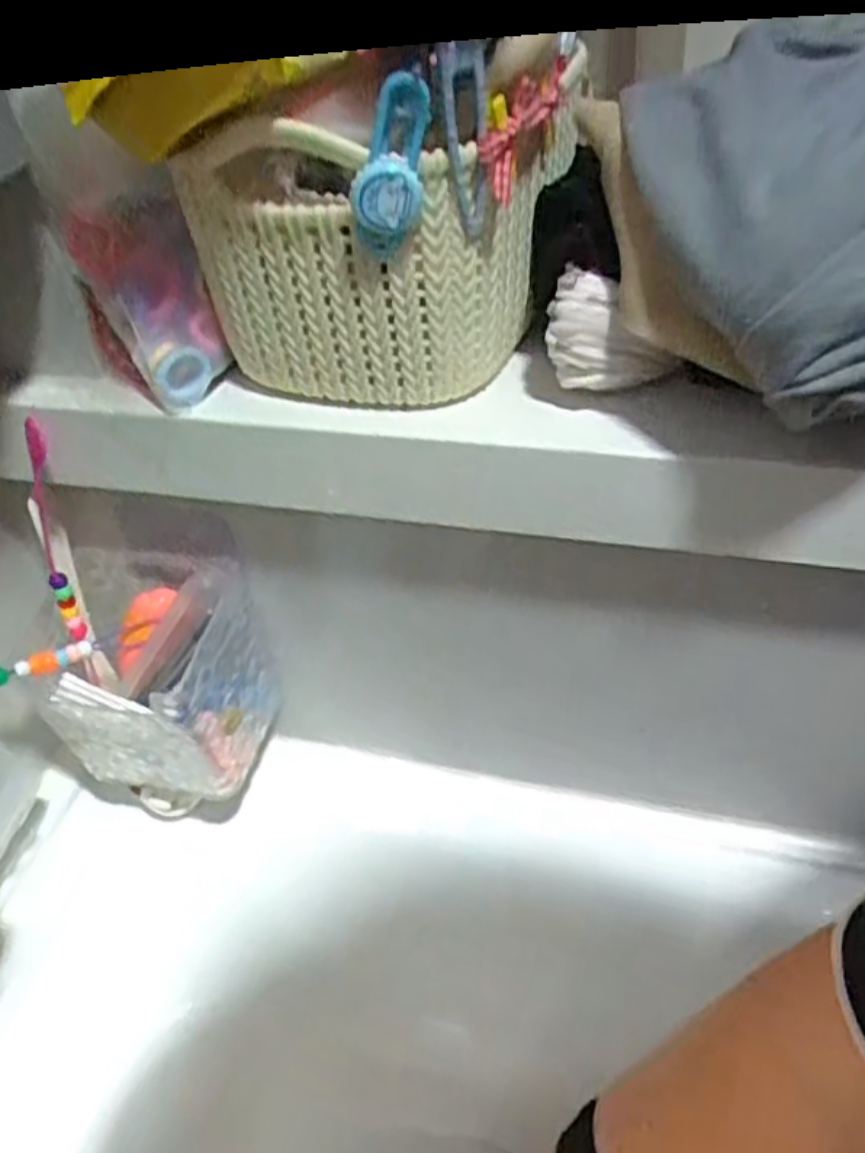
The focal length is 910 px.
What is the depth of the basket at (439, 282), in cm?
35.9
